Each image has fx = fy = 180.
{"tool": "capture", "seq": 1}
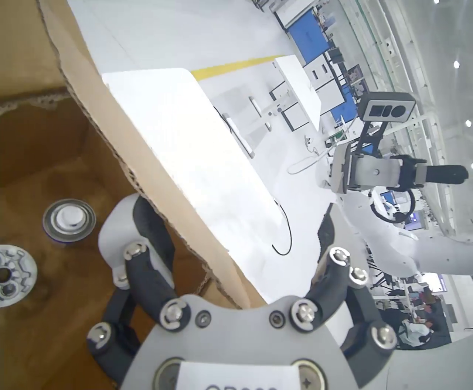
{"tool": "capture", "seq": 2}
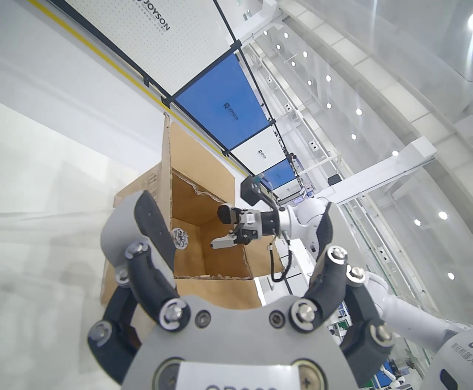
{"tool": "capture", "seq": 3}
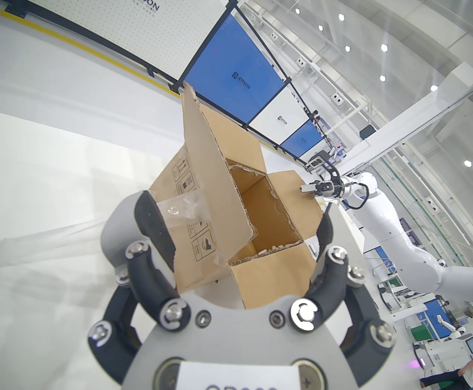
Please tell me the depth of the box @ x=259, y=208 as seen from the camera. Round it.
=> The image puts the box @ x=259, y=208 at a depth of 55 cm.
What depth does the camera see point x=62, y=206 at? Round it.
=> Relative to the camera, point x=62, y=206 sits at a depth of 28 cm.
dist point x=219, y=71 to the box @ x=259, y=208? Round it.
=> Measured point to point, point x=219, y=71 and the box @ x=259, y=208 are 231 cm apart.
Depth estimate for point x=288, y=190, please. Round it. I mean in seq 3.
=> From where the picture was taken, point x=288, y=190 is about 53 cm away.
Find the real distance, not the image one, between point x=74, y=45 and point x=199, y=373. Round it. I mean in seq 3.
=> In the real scene, point x=74, y=45 and point x=199, y=373 are separated by 242 cm, point to point.
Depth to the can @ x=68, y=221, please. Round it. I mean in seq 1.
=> The can @ x=68, y=221 appears at a camera distance of 16 cm.
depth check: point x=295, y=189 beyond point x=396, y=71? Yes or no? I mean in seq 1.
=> no
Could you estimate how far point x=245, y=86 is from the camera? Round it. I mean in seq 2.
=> Point x=245, y=86 appears at a camera distance of 234 cm.
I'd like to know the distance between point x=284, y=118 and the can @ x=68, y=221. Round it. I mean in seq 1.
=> The Euclidean distance from point x=284, y=118 to the can @ x=68, y=221 measures 306 cm.
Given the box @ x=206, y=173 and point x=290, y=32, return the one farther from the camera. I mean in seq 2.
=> Between the box @ x=206, y=173 and point x=290, y=32, the greater distance from the camera belongs to point x=290, y=32.
